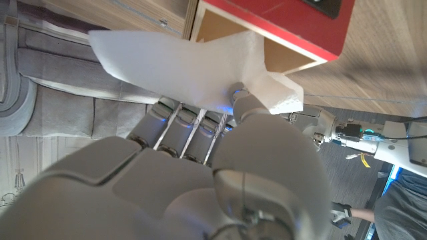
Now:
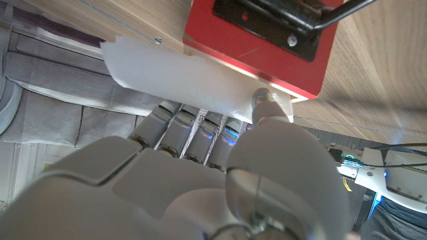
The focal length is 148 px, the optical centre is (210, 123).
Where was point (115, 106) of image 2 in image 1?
[125, 96]
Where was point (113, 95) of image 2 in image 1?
[121, 85]
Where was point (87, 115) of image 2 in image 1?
[99, 107]
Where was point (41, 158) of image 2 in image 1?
[61, 150]
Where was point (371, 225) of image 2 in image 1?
[386, 201]
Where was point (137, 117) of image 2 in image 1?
[146, 105]
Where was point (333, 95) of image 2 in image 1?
[353, 65]
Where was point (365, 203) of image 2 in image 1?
[379, 180]
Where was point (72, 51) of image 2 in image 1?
[78, 43]
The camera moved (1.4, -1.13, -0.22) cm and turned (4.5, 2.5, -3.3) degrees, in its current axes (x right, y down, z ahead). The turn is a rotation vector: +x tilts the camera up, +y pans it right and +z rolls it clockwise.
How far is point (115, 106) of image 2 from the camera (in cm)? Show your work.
Match in image 1: (125, 96)
Lens distortion: small
Corrected for the turn = (125, 96) rotated by (-4.5, -2.5, 3.3) degrees = (119, 102)
Parallax in x = 119 - 115 = 4 px, too small to triangulate
Depth ≈ 57.6 cm
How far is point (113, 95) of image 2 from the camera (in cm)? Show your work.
Match in image 1: (121, 85)
Lens distortion: small
Corrected for the turn = (121, 85) rotated by (-4.5, -2.5, 3.3) degrees = (116, 91)
Parallax in y = 91 - 95 = -4 px, too small to triangulate
Depth ≈ 57.7 cm
